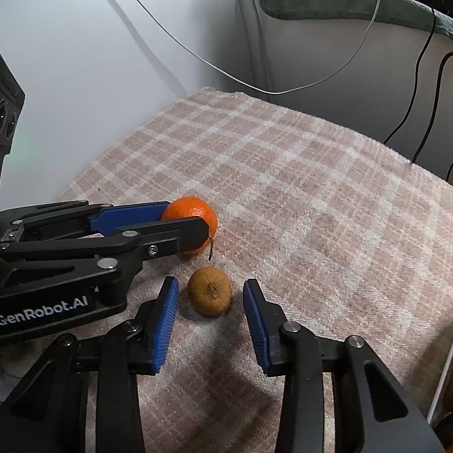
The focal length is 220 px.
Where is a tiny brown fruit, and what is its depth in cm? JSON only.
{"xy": [209, 284], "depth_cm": 11.8}
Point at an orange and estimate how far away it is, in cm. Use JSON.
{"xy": [189, 206], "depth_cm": 13.8}
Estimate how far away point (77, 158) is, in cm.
25.1
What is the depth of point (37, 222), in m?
0.105
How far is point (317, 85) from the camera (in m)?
0.296
